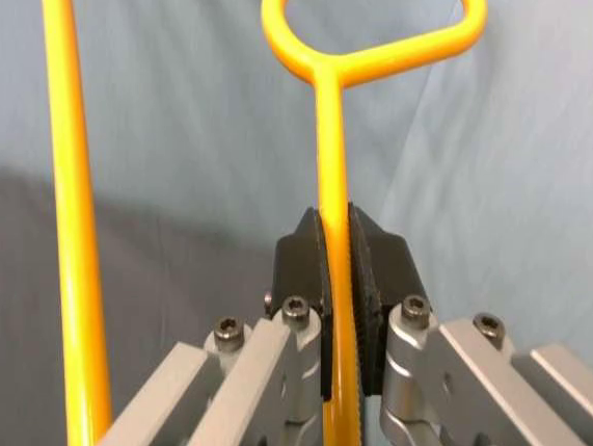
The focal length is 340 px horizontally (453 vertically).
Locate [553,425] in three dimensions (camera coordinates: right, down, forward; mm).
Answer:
(43, 26, 55)

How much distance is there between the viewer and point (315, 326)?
85 millimetres

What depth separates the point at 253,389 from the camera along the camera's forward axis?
0.210ft

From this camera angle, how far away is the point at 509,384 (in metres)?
0.062

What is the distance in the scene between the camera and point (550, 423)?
55 mm

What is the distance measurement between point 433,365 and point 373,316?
1.8 cm

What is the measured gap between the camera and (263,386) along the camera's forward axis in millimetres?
65

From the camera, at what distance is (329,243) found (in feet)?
0.404

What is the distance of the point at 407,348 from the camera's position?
3.26 inches

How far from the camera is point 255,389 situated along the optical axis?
64mm

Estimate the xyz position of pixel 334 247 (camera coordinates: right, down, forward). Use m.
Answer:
(0.014, 0.007, 0.122)

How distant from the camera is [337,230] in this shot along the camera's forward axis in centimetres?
12.4

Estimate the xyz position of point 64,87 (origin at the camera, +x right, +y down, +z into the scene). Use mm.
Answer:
(-85, -37, 125)
